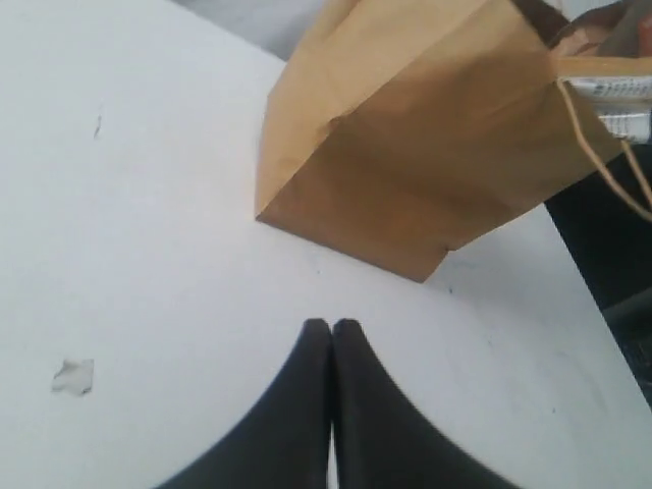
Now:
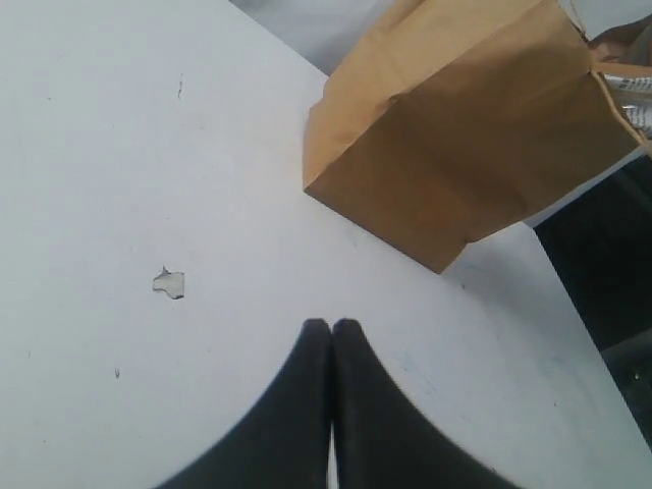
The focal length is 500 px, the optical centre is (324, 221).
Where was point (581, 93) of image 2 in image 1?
[546, 101]
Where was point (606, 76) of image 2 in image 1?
[575, 84]
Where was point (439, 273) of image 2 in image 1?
[422, 282]
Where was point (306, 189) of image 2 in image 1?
[258, 218]
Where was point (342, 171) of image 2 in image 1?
[294, 198]
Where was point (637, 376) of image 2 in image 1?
out of view
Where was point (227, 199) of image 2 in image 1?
[157, 252]
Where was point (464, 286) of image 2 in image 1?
[452, 290]
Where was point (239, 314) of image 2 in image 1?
[160, 396]
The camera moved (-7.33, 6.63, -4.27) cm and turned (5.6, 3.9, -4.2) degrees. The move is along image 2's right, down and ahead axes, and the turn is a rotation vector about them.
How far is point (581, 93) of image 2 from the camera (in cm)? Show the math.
In image 1: (546, 101)
Lens distortion: small
Corrected for the turn = (546, 101) rotated by (-5.6, -3.9, 4.2) degrees = (509, 169)
Shift in y = 169 - 93 = 76 px
Pixels from centre = 169 - 221 = -52 px
Depth = (focal length · move down - pixels from centre · move ahead) / shift = (500 · 6.63 - (-52) · (-4.27)) / 76 = (3315 - 222.04) / 76 = 3092.96 / 76 = 40.7 cm
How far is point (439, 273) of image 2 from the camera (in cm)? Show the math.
In image 1: (422, 282)
Lens distortion: small
Corrected for the turn = (422, 282) rotated by (-5.6, -3.9, 4.2) degrees = (382, 337)
Shift in y = 337 - 273 = 64 px
Pixels from centre = 337 - 221 = 116 px
Depth = (focal length · move down - pixels from centre · move ahead) / shift = (500 · 6.63 - 116 · (-4.27)) / 64 = (3315 - (-495.32)) / 64 = 3810.32 / 64 = 59.5 cm
